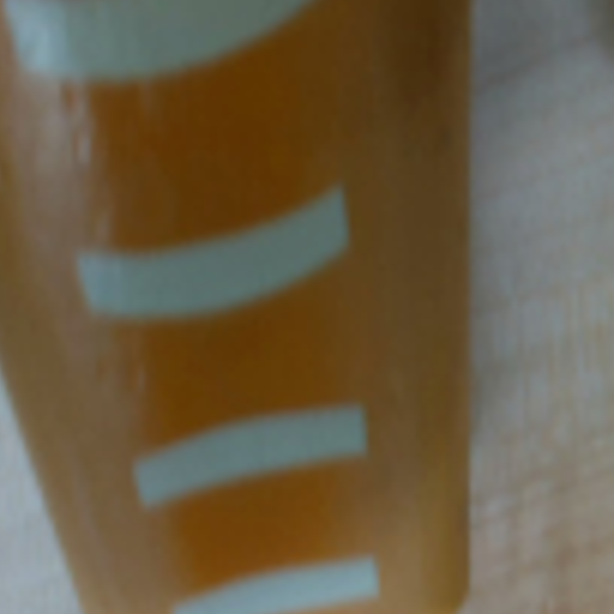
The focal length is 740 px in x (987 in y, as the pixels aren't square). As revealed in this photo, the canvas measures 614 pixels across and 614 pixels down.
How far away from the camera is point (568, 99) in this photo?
0.086 m

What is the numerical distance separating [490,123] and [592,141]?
0.50 inches

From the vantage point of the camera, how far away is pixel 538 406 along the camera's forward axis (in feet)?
0.326

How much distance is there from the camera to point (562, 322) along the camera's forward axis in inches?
3.75

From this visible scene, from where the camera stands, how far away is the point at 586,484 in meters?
0.105

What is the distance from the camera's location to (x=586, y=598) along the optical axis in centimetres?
11.3

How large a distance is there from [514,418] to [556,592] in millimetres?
25

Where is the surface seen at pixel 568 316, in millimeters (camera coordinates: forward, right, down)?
(95, 33, 1)

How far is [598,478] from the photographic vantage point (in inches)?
4.13

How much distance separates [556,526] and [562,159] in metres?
0.041

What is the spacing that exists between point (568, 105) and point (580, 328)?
0.022 m

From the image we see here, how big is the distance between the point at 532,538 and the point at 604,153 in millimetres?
42

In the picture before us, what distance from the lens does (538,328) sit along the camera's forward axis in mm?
95

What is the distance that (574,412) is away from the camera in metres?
0.100

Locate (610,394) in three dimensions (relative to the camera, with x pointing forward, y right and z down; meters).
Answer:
(0.100, 0.040, 0.009)

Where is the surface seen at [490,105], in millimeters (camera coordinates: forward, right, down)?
(85, 21, -17)

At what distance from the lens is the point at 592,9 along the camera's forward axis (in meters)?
0.083
